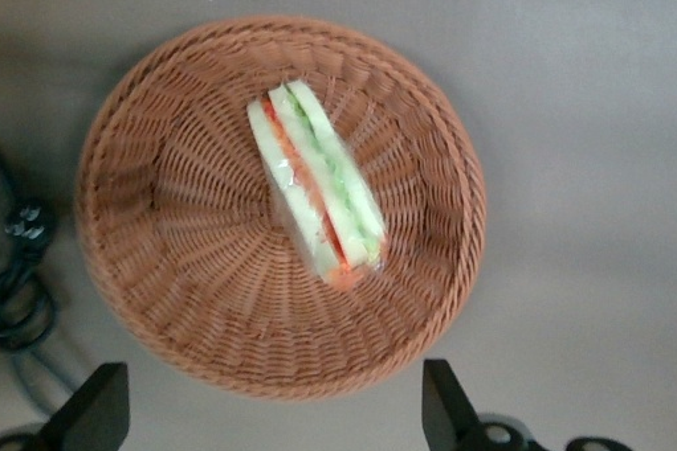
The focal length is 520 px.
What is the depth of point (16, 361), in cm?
46.2
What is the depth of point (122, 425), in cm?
13.6
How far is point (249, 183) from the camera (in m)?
0.40
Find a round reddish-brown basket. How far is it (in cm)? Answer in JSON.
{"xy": [194, 263], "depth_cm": 42.0}
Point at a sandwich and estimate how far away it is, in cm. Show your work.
Pixel: (326, 197)
Endpoints: (281, 202), (357, 167)
Size in the image = sqrt((357 - 281)^2 + (202 - 167)^2) = 84 px
Actual size: about 5.2 cm
Depth = focal length * actual size / size in the image = 520 * 5.2 / 84 = 32.2 cm
